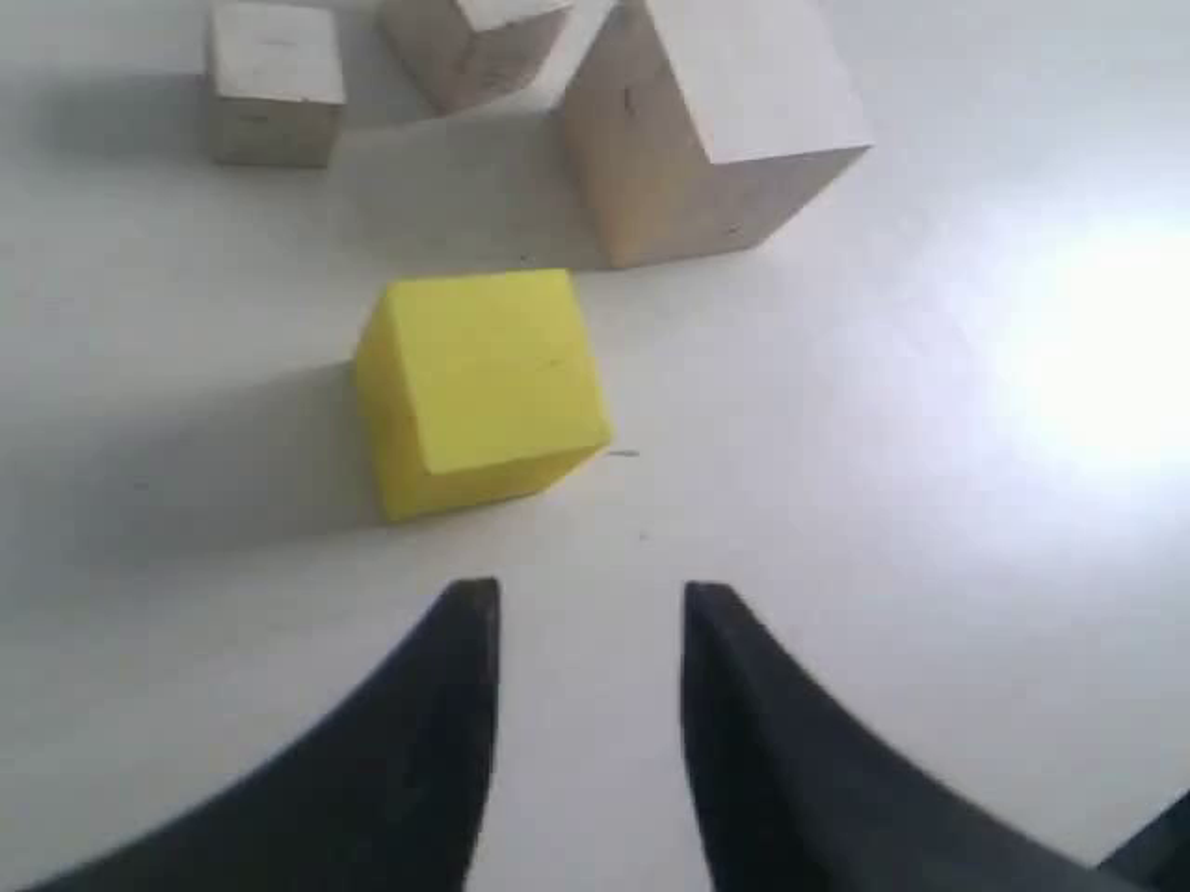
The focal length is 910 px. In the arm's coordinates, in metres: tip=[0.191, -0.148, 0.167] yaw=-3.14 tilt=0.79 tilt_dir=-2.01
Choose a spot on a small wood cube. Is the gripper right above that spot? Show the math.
Small wood cube: at (713, 112)
Going straight down, the gripper lands at: (349, 695)
Gap right in the picture ≈ 0.094 m
Gap up in the picture ≈ 0.192 m
Picture right, in the arm's axes = (cos(yaw), sin(yaw)) = (cos(-3.14), sin(-3.14)) = (-1.000, -0.002)
Picture up, in the arm's axes = (-sin(yaw), cos(yaw)) = (0.002, -1.000)
Move = gap right * picture right + gap up * picture up = 0.094 * (-1.000, -0.002) + 0.192 * (0.002, -1.000) = (-0.094, -0.192) m
New position = tip + move = (0.191, -0.148) + (-0.094, -0.192) = (0.097, -0.340) m
Distance to move = sqrt((-0.094)^2 + (-0.192)^2) = 0.214 m
Lined up (within 0.02 m)? 0.214 >= 0.02, so no
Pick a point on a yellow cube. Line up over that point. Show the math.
Yellow cube: at (480, 400)
Going straight down, the gripper lands at: (349, 695)
Gap right in the picture ≈ 0.020 m
Gap up in the picture ≈ 0.080 m
Picture right, in the arm's axes = (cos(yaw), sin(yaw)) = (cos(-3.14), sin(-3.14)) = (-1.000, -0.002)
Picture up, in the arm's axes = (-sin(yaw), cos(yaw)) = (0.002, -1.000)
Move = gap right * picture right + gap up * picture up = 0.020 * (-1.000, -0.002) + 0.080 * (0.002, -1.000) = (-0.020, -0.080) m
New position = tip + move = (0.191, -0.148) + (-0.020, -0.080) = (0.171, -0.228) m
Distance to move = sqrt((-0.020)^2 + (-0.080)^2) = 0.082 m
Lined up before moving (within 0.02 m)? 0.082 >= 0.02, so no
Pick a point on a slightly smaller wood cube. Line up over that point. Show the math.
Slightly smaller wood cube: at (274, 65)
Going straight down, the gripper lands at: (349, 695)
Gap right in the picture ≈ -0.047 m
Gap up in the picture ≈ 0.196 m
Picture right, in the arm's axes = (cos(yaw), sin(yaw)) = (cos(-3.14), sin(-3.14)) = (-1.000, -0.002)
Picture up, in the arm's axes = (-sin(yaw), cos(yaw)) = (0.002, -1.000)
Move = gap right * picture right + gap up * picture up = -0.047 * (-1.000, -0.002) + 0.196 * (0.002, -1.000) = (0.047, -0.196) m
New position = tip + move = (0.191, -0.148) + (0.047, -0.196) = (0.238, -0.344) m
Distance to move = sqrt(0.047^2 + (-0.196)^2) = 0.202 m
Lined up before moving (within 0.02 m)? 0.202 >= 0.02, so no
